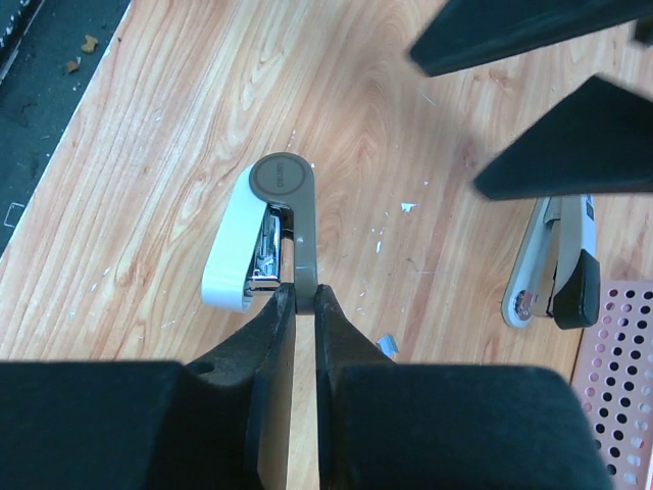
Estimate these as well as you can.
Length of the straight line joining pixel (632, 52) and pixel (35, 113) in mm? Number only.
612
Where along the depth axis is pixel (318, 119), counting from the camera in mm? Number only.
281
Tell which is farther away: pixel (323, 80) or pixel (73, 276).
pixel (323, 80)
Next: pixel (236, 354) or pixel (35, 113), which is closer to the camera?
pixel (236, 354)
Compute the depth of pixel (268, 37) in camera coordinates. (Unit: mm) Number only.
264
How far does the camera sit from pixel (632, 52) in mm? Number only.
475
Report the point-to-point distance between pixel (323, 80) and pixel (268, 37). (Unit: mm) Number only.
47
